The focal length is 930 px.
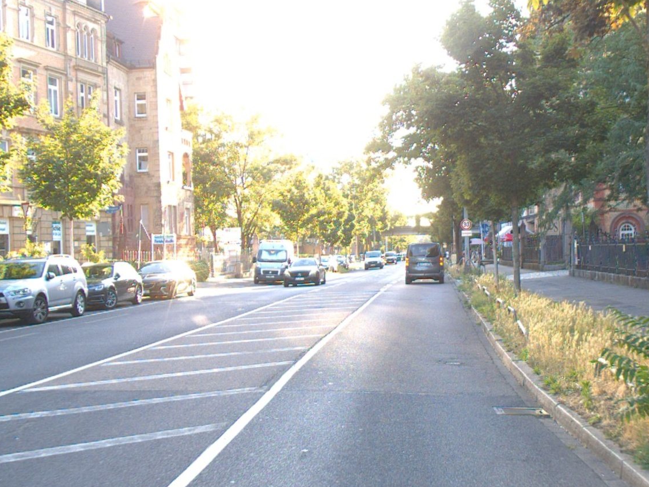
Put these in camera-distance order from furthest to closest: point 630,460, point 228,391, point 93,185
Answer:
point 93,185 > point 228,391 > point 630,460

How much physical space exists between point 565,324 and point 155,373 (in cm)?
625

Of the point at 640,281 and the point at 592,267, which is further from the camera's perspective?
the point at 592,267

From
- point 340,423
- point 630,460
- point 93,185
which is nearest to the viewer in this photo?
point 630,460

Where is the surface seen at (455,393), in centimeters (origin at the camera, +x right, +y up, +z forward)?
(150, -164, 1057)

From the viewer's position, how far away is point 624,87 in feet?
124

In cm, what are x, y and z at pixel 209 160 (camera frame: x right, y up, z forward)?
(-969, 669, 7991)

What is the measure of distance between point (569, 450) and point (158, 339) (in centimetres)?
1106

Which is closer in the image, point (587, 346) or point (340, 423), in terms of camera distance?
point (340, 423)

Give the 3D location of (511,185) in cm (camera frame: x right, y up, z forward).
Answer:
(427, 126, 2100)

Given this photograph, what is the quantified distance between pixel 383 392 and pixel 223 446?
320 cm

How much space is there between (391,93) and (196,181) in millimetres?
30430

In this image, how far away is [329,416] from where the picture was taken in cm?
889

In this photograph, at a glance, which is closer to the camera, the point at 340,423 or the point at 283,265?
the point at 340,423

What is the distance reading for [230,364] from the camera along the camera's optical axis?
13151 mm

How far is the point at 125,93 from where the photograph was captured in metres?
62.7

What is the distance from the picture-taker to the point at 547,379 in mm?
10414

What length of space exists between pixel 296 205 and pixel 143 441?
196 ft

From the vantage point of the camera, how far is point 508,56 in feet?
64.6

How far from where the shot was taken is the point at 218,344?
16179 millimetres

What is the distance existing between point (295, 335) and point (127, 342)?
9.97 feet

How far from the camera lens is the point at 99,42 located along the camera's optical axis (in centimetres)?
5843

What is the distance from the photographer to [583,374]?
966 cm
